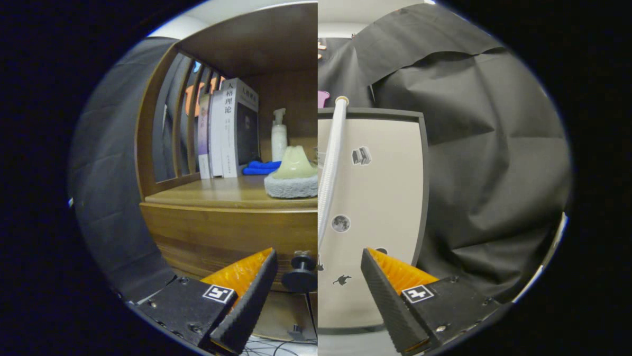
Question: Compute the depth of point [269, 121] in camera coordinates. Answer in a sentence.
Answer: It's 486 millimetres away.

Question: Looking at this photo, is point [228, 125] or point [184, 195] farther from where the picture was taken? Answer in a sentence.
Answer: It would be point [228, 125].

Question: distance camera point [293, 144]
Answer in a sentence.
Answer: That's 503 millimetres.

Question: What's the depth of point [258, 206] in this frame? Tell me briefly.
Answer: Close to 159 millimetres.

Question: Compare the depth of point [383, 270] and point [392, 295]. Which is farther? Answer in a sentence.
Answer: The more distant is point [383, 270].

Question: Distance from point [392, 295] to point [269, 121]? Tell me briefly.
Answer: About 535 millimetres apart.

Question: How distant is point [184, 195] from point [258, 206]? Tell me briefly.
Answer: About 143 millimetres, straight-line.

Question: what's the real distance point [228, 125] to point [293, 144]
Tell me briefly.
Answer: Around 218 millimetres.

